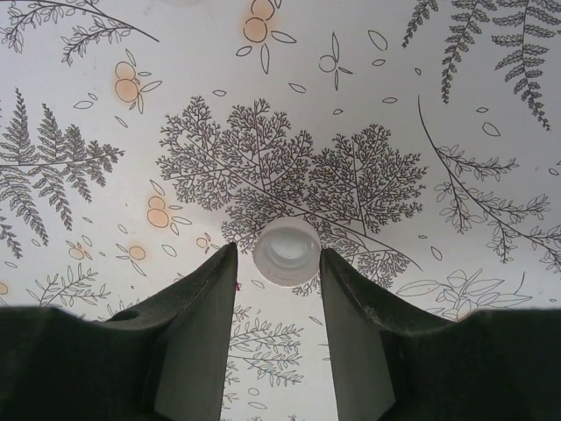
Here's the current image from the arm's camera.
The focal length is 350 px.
The cap located at <287, 250> sits 1.0 centimeters from the gripper's fingertips.
